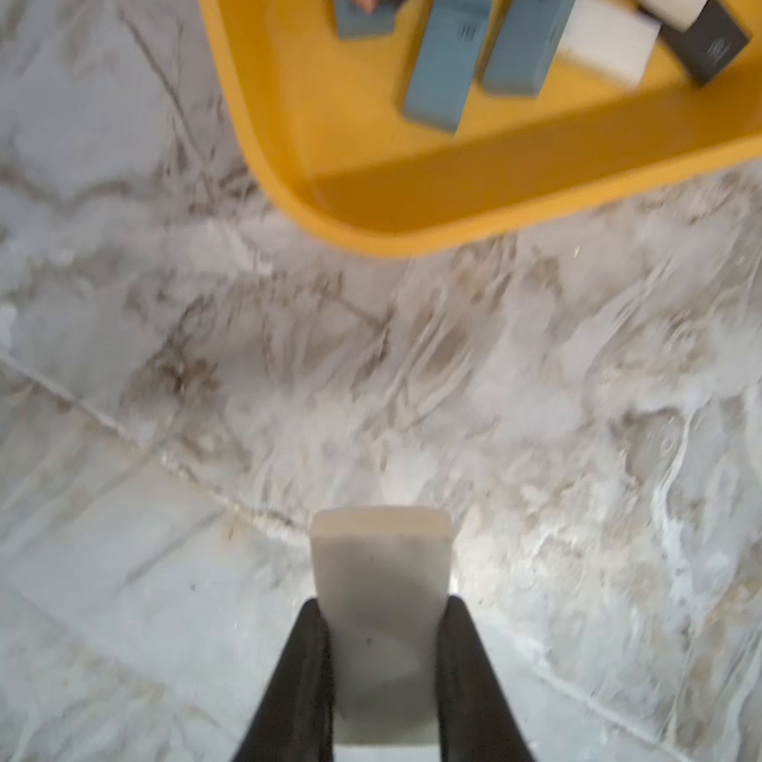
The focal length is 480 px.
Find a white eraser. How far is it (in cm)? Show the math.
Location: (610, 34)
Edges: (567, 23), (650, 56)
Apparent size = √((650 − 567)² + (56 − 23)²) = 89 px
True size ≈ 3.8 cm
Distance from the camera = focal length × true size ÷ apparent size = 480 × 3.8 ÷ 89 = 20.5 cm
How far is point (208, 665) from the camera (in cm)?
21.3
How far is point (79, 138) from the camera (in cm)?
20.9
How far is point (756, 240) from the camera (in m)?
0.220
